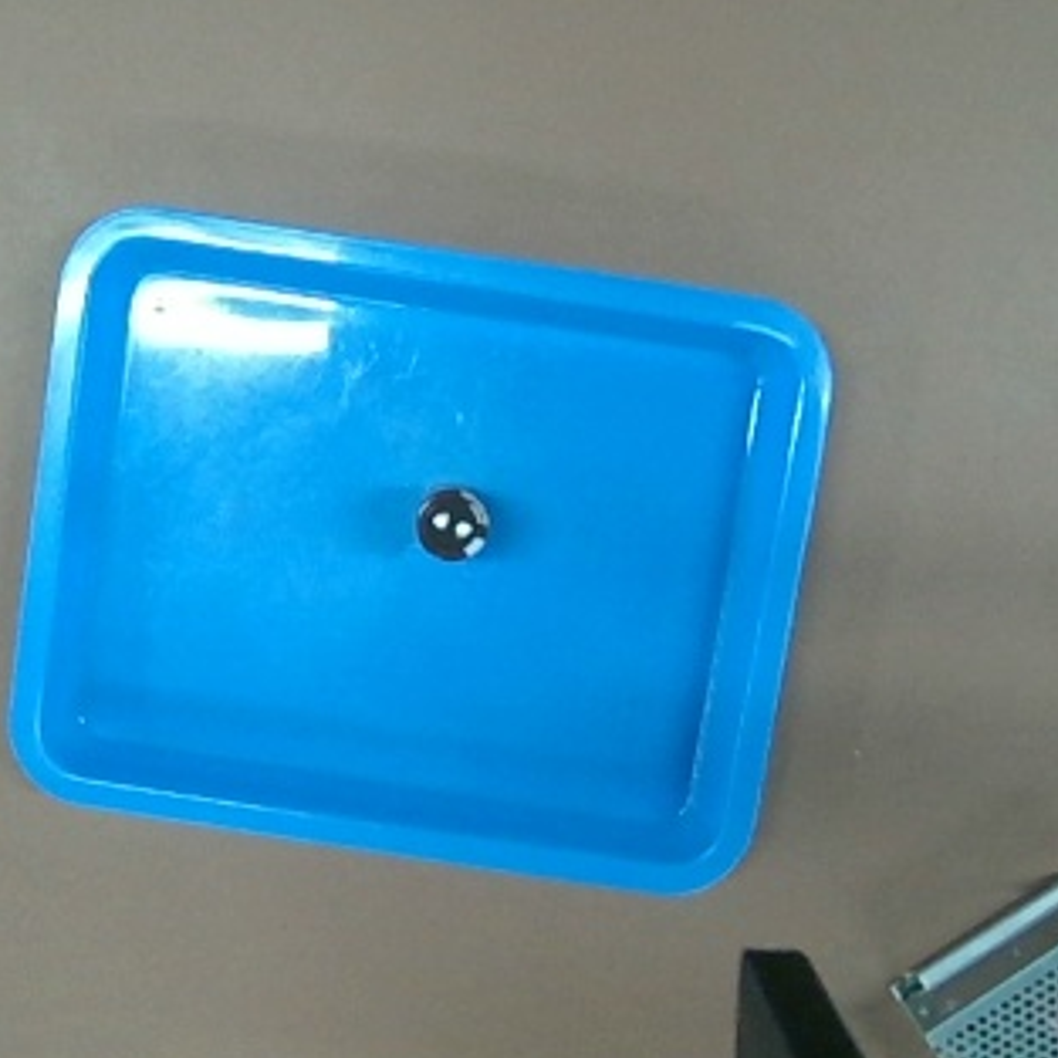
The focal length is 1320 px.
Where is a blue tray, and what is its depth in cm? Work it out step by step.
Location: (268, 643)
Edge pixels: (35, 495), (791, 607)
Apparent size = √((791 − 35)² + (607 − 495)²) = 764 px
Real size ≈ 33.6 cm
Distance = focal length × real size / apparent size = 1320 × 33.6 / 764 = 58.1 cm
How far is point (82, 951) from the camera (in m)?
0.623
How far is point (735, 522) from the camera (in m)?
0.597
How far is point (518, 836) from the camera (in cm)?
58.9
